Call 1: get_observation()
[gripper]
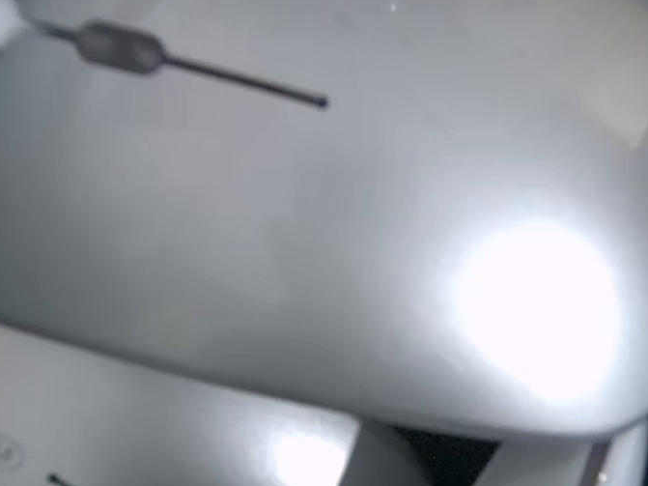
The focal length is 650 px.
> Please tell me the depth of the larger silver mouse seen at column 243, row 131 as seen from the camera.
Roughly 6.9 centimeters.
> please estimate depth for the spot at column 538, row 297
Roughly 6.7 centimeters.
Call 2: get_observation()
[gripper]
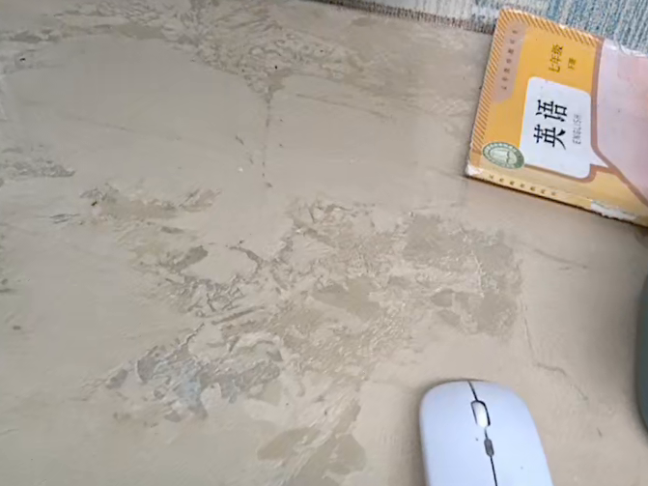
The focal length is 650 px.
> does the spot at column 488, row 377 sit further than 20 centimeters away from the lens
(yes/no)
Yes.
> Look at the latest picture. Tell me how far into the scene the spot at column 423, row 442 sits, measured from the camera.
Roughly 28.2 centimeters.
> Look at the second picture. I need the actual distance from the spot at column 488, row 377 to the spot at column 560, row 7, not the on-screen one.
Roughly 35.5 centimeters.
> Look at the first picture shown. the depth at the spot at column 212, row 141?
Roughly 6.9 centimeters.
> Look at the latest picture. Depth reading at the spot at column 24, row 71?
Roughly 46.1 centimeters.
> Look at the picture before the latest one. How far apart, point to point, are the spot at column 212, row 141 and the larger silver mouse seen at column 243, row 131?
Roughly 0.3 centimeters.
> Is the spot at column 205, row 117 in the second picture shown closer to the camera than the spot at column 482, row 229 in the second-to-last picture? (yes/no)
No.
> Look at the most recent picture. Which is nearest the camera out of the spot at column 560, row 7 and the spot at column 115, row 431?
The spot at column 115, row 431.
